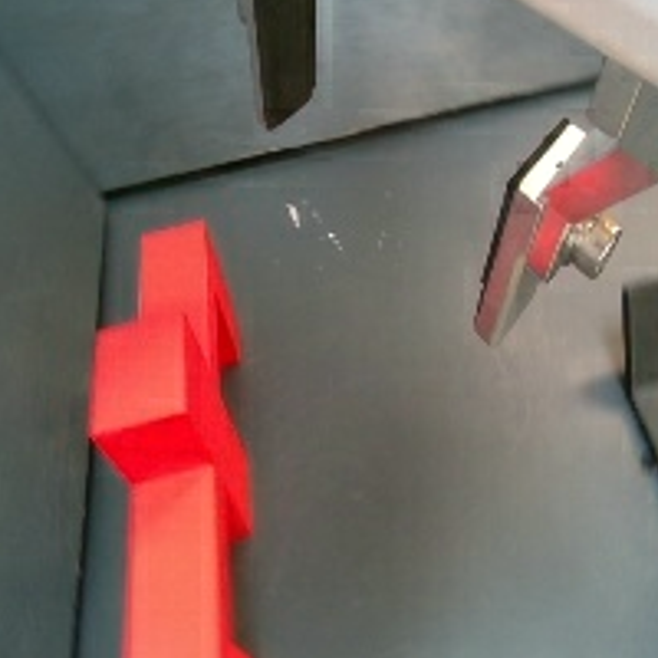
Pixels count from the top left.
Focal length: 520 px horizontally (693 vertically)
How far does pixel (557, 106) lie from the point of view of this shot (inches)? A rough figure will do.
14 inches
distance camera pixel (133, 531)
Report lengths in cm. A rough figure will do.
19 centimetres
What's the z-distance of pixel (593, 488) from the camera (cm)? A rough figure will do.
24 centimetres
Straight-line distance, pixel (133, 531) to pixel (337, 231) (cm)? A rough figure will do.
18 centimetres
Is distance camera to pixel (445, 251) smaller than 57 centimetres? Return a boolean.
true
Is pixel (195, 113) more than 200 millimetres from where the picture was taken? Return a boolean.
true
